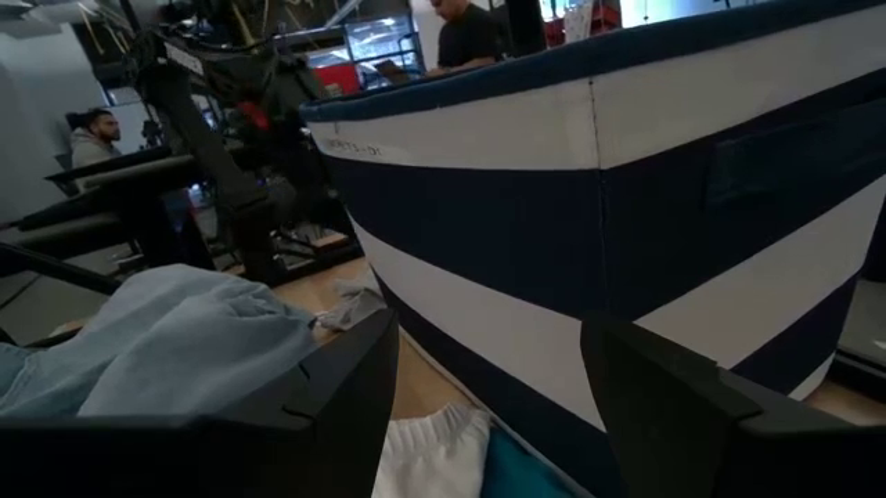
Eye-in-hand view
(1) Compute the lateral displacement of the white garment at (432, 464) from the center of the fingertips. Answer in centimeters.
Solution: Left: 1.9 centimeters.
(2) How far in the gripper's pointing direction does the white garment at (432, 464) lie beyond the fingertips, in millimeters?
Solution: 116 millimeters.
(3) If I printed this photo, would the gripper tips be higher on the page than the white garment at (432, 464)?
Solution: Yes.
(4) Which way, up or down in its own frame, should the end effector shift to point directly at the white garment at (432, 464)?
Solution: Down.
